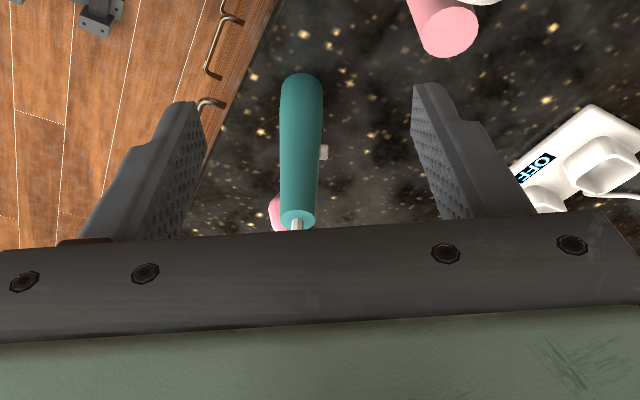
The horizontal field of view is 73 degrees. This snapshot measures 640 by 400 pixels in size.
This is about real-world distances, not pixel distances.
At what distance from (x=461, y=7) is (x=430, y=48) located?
2.1 centimetres

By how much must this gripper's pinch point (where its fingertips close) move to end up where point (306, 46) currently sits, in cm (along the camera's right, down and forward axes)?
(-0.6, -9.2, 18.7)

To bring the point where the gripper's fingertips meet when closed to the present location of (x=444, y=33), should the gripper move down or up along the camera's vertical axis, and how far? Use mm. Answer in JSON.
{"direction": "up", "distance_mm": 41}

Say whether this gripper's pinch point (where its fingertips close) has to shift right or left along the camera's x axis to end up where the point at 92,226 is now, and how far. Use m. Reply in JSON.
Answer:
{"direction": "left", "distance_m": 0.049}

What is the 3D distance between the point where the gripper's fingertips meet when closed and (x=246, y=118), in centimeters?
25.7

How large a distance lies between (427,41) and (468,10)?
0.78 inches

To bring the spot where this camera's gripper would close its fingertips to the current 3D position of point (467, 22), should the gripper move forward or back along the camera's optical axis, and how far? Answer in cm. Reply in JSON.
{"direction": "forward", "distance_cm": 2.2}

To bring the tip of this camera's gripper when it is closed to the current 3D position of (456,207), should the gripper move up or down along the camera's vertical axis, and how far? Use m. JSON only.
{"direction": "down", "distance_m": 0.033}

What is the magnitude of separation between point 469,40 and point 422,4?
2.6cm

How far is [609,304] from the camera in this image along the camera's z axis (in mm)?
65

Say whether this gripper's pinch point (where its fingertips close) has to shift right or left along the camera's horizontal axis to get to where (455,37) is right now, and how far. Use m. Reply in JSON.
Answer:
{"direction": "right", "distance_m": 0.064}

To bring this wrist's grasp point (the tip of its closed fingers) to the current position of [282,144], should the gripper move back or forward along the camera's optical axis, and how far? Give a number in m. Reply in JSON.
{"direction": "forward", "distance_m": 0.167}

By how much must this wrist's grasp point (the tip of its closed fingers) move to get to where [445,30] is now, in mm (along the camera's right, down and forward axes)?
(59, -42, 25)

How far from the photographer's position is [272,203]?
475mm

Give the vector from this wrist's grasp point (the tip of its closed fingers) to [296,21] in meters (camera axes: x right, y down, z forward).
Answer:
(-0.013, -0.105, 0.170)

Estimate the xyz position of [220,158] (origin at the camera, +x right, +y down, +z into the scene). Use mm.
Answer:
(-102, -43, 447)

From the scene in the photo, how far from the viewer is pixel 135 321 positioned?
0.066 meters

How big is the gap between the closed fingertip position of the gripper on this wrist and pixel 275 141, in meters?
0.272

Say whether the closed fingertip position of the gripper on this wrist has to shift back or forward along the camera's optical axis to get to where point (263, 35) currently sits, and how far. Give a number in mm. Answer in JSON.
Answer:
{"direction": "forward", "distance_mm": 181}

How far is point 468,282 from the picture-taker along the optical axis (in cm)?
6.7
